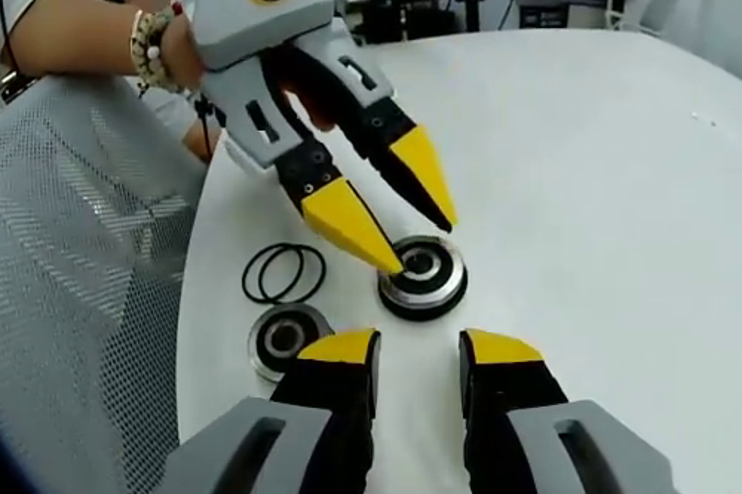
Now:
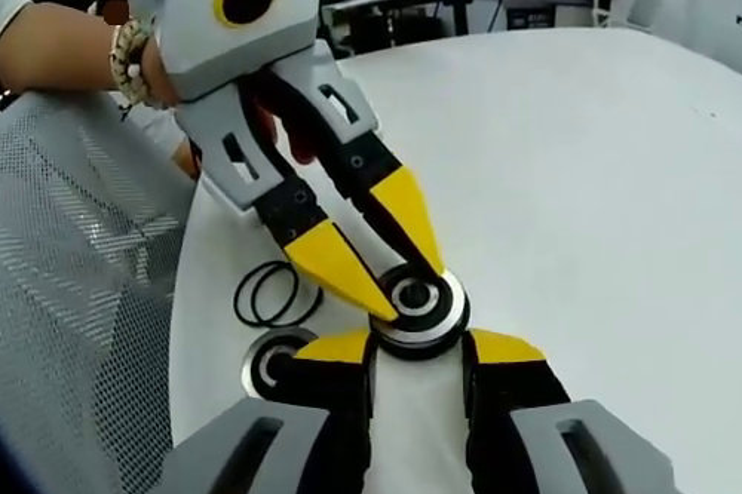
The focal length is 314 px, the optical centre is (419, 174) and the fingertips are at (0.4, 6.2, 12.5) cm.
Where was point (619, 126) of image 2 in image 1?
[621, 130]
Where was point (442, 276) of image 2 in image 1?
[447, 245]
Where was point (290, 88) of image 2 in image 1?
[311, 59]
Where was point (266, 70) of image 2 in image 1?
[288, 44]
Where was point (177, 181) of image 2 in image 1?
[187, 164]
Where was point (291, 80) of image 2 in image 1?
[312, 53]
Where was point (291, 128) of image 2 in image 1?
[309, 100]
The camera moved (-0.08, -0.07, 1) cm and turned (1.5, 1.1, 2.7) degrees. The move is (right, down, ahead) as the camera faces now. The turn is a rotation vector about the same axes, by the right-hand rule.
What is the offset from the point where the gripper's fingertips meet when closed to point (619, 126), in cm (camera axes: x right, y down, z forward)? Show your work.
In image 1: (621, 130)
Lens distortion: too large to triangulate
Depth: about 26.5 cm
Right of the camera: about 20.0 cm
Down from the camera: about -4.8 cm
From the fingertips = (right, down, depth) - fingertips = (20.0, -4.8, 26.5) - (0.4, 6.2, 12.5) = (19.6, -11.0, 14.0) cm
Would the fingertips close on that exact spot? no
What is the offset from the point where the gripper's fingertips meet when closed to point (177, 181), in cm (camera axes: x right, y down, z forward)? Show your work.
In image 1: (187, 164)
Lens distortion: too large to triangulate
Depth: about 23.8 cm
Right of the camera: about -23.4 cm
Down from the camera: about 0.7 cm
From the fingertips = (right, down, depth) - fingertips = (-23.4, 0.7, 23.8) - (0.4, 6.2, 12.5) = (-23.8, -5.5, 11.3) cm
Would the fingertips close on that exact spot? no
